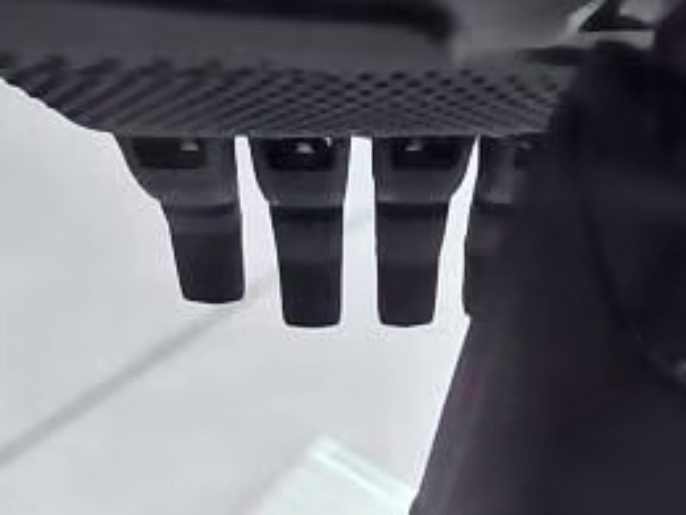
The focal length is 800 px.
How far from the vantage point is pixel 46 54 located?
0.221 feet

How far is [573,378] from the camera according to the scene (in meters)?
0.059

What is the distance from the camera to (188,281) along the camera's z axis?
168 millimetres

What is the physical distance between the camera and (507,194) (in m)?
0.132

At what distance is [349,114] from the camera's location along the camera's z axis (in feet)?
0.272

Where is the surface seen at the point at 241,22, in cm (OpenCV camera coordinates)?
(-0.7, -1.6, 6.0)

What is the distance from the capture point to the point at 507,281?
0.208 ft

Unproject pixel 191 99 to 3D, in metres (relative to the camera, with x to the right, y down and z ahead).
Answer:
(-0.014, -0.015, 0.081)

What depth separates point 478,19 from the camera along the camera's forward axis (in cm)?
5.6

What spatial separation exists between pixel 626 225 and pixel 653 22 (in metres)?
0.014

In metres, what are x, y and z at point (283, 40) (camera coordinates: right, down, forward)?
(-0.004, -0.016, 0.063)

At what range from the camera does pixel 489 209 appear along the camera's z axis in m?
0.137

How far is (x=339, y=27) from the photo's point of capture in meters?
0.059
